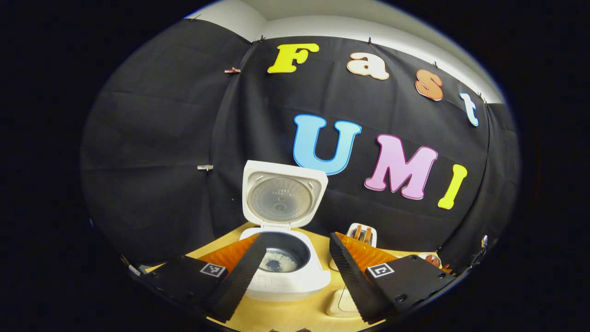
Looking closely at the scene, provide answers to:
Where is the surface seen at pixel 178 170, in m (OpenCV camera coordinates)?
(-0.650, 0.009, 0.619)

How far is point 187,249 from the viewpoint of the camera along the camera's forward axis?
2.208 ft

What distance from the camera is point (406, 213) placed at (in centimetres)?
56.3

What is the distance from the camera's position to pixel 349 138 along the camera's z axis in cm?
63.9

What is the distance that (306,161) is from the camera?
0.716 m

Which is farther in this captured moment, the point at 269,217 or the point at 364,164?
the point at 364,164

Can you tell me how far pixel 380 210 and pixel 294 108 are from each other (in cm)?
72.3

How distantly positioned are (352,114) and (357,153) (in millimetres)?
213

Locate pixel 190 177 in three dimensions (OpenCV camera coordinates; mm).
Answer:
(-618, 55, 699)

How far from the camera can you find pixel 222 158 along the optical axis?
2.670 ft

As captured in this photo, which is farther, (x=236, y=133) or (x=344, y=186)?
(x=236, y=133)

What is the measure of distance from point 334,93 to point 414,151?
501 mm

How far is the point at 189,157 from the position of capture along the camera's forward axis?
0.671 metres

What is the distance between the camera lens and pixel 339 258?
0.105 m

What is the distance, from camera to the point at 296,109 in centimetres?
69.6

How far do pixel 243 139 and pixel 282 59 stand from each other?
61.8cm

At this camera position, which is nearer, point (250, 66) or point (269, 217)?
point (269, 217)

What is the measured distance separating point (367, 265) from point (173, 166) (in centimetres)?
88.1

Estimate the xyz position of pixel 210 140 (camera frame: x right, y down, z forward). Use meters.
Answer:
(-0.519, -0.197, 0.772)

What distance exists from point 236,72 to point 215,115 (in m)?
0.364

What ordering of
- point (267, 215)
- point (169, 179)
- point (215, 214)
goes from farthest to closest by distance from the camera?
point (215, 214), point (169, 179), point (267, 215)

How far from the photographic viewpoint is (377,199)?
0.620 metres

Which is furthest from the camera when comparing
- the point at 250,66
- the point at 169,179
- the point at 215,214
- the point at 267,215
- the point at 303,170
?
the point at 215,214
